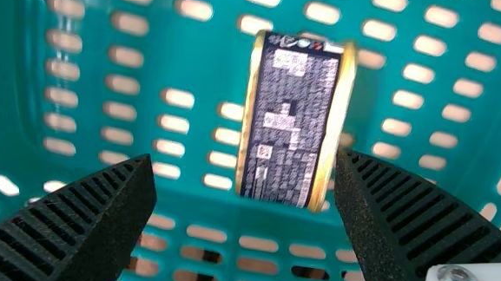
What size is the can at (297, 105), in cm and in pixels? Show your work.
Real size ≈ 8.8 cm
Endpoints: (284, 203), (306, 38)
Apparent size = √((306 − 284)² + (203 − 38)²) = 166 px
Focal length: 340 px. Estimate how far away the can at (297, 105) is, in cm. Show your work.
Distance = focal length × real size ÷ apparent size = 340 × 8.8 ÷ 166 = 18.0 cm
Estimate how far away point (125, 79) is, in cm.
21.5
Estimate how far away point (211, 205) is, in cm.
24.0
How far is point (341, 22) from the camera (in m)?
0.206
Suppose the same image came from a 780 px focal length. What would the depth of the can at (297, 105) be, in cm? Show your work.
Distance = focal length × real size ÷ apparent size = 780 × 8.8 ÷ 166 = 41.3 cm
